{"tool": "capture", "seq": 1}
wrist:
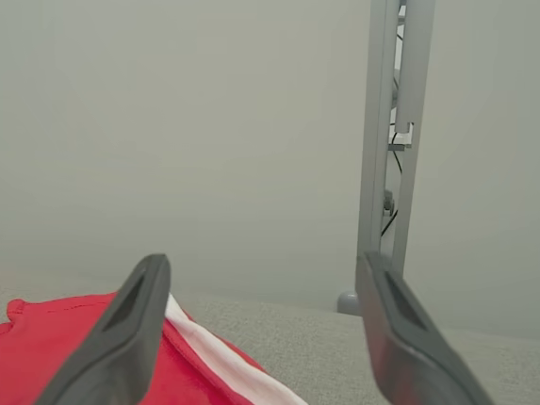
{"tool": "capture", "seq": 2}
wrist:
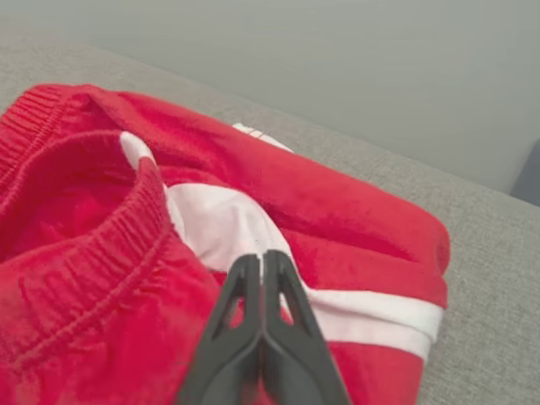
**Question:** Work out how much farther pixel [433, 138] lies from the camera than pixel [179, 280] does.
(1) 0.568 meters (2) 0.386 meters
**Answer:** 2

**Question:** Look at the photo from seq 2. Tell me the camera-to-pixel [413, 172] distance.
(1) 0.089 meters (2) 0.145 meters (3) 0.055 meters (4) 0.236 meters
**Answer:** 4

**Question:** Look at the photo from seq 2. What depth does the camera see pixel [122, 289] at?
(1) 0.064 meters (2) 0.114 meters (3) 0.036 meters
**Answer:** 2

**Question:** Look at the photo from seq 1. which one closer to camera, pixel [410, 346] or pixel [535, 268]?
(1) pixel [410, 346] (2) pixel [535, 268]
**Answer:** 1

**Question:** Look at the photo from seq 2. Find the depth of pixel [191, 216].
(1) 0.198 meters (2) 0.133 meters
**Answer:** 2

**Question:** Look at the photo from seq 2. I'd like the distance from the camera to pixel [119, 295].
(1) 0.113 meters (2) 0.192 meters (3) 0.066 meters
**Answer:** 1

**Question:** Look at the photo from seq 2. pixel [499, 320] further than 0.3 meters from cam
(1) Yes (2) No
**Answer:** 2

